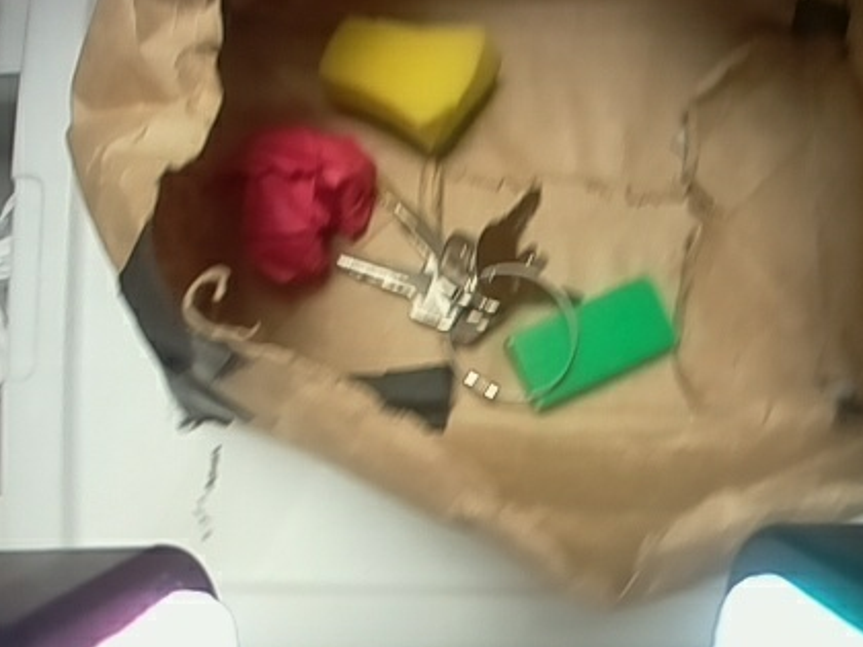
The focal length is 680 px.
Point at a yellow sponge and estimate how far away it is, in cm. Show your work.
Location: (418, 79)
Edges: (337, 30), (480, 103)
Size in the image = √((480 - 337)² + (103 - 30)²) = 161 px
Physical size ≈ 5.9 cm
Distance from the camera = focal length · physical size / size in the image = 680 · 5.9 / 161 = 24.9 cm
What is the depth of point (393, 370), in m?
0.263
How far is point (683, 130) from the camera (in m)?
0.275
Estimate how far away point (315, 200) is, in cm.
23.1
